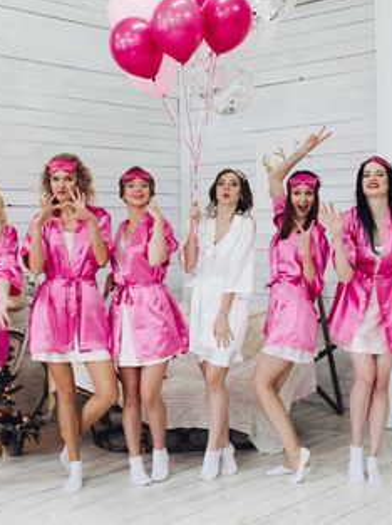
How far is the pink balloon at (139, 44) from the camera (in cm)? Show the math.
Endpoints: (136, 17), (136, 77)
Real size ≈ 27.1 cm
Size in pixels = 77 − 17 = 60 px
Focal length ≈ 850 px
Distance from the camera = focal length × real size / size in pixels = 850 × 27.1 / 60 = 383.9 cm
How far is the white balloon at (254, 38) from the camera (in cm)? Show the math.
Endpoints: (267, 16), (243, 58)
Real size ≈ 23.7 cm
Size in pixels = √((267 − 243)² + (58 − 16)²) = 48 px
Distance from the camera = focal length × real size / size in pixels = 850 × 23.7 / 48 = 419.7 cm
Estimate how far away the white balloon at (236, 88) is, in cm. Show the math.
Endpoints: (233, 66), (233, 115)
Real size ≈ 25.8 cm
Size in pixels = 115 − 66 = 49 px
Distance from the camera = focal length × real size / size in pixels = 850 × 25.8 / 49 = 447.6 cm
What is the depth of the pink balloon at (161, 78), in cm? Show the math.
Endpoints: (135, 86), (175, 62)
Real size ≈ 22.7 cm
Size in pixels = √((175 − 135)² + (86 − 62)²) = 47 px
Distance from the camera = focal length × real size / size in pixels = 850 × 22.7 / 47 = 410.5 cm
